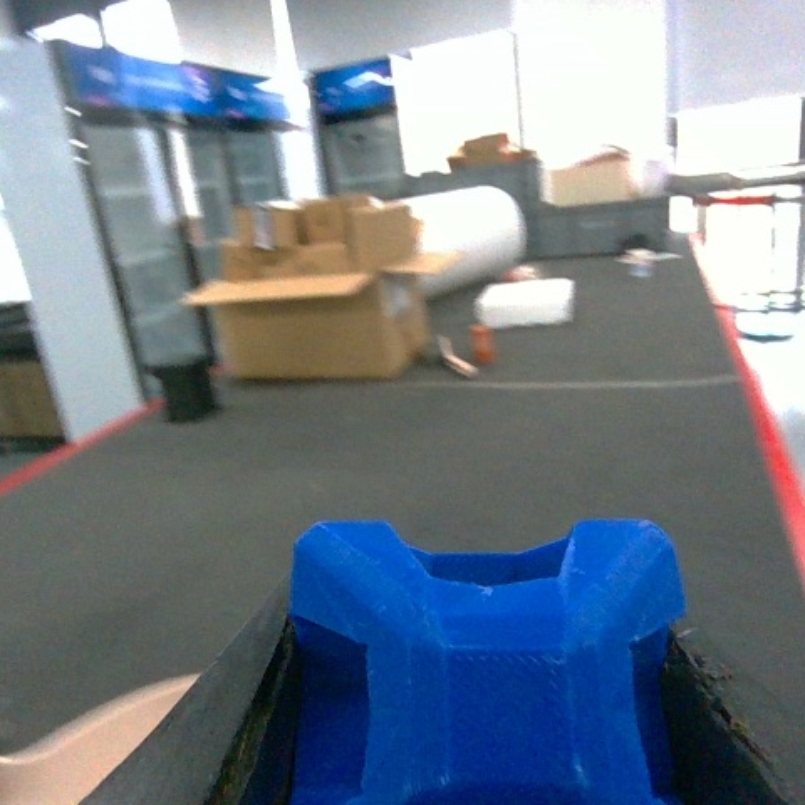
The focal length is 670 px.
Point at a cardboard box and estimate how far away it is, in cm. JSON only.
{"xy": [379, 230], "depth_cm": 149.8}
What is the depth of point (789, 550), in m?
0.76
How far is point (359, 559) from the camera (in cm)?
7.9
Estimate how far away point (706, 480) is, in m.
0.94
